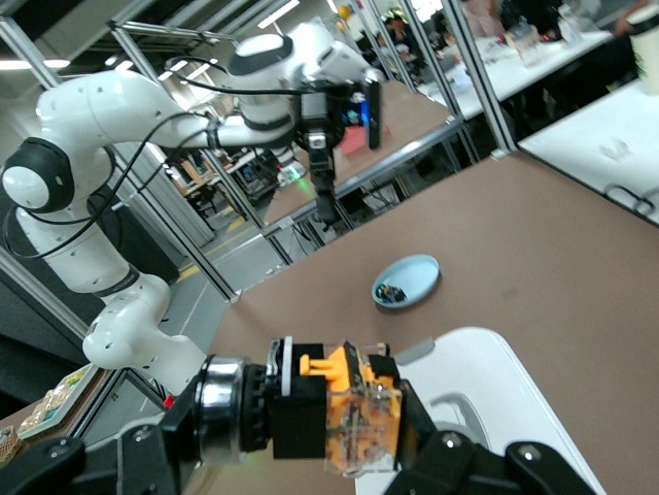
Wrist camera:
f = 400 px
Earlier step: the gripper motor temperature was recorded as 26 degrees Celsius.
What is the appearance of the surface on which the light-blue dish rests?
The dish rests on a flat, plain brown tabletop.
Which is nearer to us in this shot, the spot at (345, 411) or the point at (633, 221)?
the spot at (345, 411)
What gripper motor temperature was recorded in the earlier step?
The recorded gripper motor temperature was 26 degrees Celsius.
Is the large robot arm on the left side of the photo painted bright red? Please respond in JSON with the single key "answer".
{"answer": "no"}
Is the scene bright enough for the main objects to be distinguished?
Yes, the scene is lit well enough for the main objects to be clearly distinguished.
